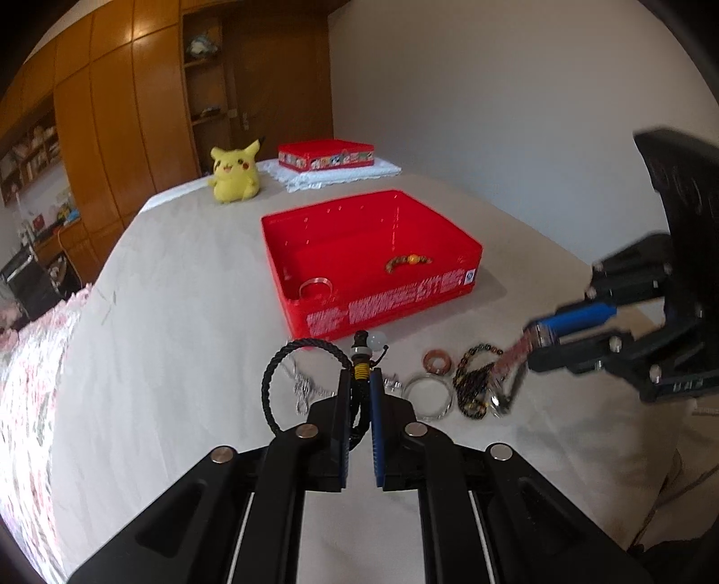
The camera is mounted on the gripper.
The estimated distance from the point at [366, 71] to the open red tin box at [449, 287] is 212.3 cm.
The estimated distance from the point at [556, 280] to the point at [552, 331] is 34.0 cm.
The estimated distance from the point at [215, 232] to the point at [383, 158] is 171.7 cm.
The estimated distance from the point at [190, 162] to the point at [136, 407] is 200.8 cm.
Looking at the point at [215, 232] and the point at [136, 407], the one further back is the point at [215, 232].
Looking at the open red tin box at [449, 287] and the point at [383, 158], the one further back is the point at [383, 158].
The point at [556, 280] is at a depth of 37.1 cm.
